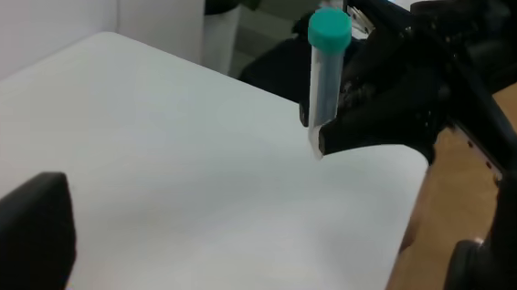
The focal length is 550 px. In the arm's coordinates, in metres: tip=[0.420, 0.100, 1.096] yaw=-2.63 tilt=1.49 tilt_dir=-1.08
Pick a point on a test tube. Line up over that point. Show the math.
Test tube: at (330, 25)
Going straight down, the gripper lands: below the image
Gap right in the image ~ 0.034 m
Gap up in the image ~ 0.164 m
Image right, in the arm's axes = (cos(yaw), sin(yaw)) = (cos(-2.63), sin(-2.63)) = (-0.872, -0.490)
Image up, in the arm's axes = (-sin(yaw), cos(yaw)) = (0.490, -0.872)
Move = gap right * image right + gap up * image up = 0.034 * (-0.872, -0.490) + 0.164 * (0.490, -0.872) = (0.051, -0.160) m
Goal = tip + move = (0.420, 0.100) + (0.051, -0.160) = (0.471, -0.060) m
Distance to move = sqrt(0.051**2 + (-0.160)**2) = 0.168 m
Lined up before moving (within 0.02 m)? 0.168 >= 0.02, so no
